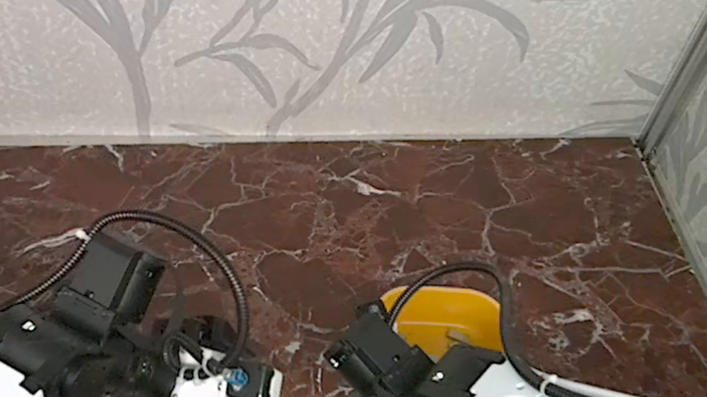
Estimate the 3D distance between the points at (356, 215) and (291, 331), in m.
0.223
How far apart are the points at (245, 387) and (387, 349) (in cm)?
14.9
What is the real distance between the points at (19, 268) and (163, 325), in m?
0.430
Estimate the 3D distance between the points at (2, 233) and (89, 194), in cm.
13.6
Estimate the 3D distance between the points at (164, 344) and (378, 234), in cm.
54.3
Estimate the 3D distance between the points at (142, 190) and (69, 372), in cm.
63.6
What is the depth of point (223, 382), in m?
0.636
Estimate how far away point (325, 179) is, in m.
1.195
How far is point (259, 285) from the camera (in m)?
1.073
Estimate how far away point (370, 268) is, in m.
1.091
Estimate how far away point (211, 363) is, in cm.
62.6
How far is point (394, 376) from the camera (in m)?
0.694
